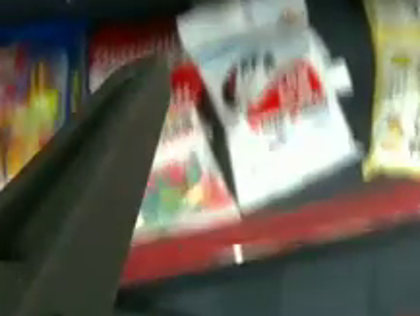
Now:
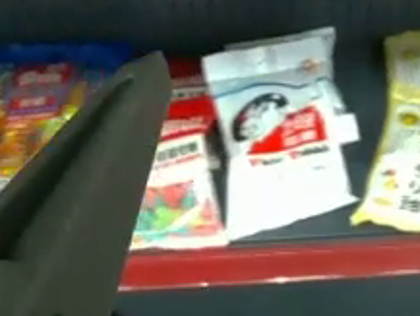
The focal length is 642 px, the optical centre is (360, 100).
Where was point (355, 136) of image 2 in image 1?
[348, 85]
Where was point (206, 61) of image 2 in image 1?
[179, 25]
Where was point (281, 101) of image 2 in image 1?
[269, 60]
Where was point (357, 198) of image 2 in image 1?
[363, 149]
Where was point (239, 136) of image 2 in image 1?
[231, 101]
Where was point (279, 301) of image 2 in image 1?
hidden
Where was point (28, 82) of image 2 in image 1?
out of view
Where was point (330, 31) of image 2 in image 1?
out of view
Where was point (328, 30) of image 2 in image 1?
out of view
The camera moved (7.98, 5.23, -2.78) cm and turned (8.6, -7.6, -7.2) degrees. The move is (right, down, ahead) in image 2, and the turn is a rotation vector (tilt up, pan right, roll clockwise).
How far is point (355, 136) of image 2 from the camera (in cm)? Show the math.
Match in image 1: (348, 85)
Lens distortion: small
Corrected for the turn = (348, 85) rotated by (-8.6, 7.6, 7.2) degrees = (430, 186)
Parallax in x = 430 − 355 = 75 px
Pixels from centre = 430 − 360 = 70 px
Depth = (focal length × move right − pixels from centre × move ahead) ÷ parallax = (642 × 7.98 − 70 × (-2.78)) ÷ 75 = (5123.16 − (-194.6)) ÷ 75 = 5317.76 ÷ 75 = 70.9 cm
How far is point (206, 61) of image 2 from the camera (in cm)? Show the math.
Match in image 1: (179, 25)
Lens distortion: small
Corrected for the turn = (179, 25) rotated by (-8.6, 7.6, 7.2) degrees = (274, 106)
Parallax in x = 274 − 206 = 68 px
Pixels from centre = 274 − 360 = -86 px
Depth = (focal length × move right − pixels from centre × move ahead) ÷ parallax = (642 × 7.98 − (-86) × (-2.78)) ÷ 68 = (5123.16 − 239.08) ÷ 68 = 4884.08 ÷ 68 = 71.8 cm
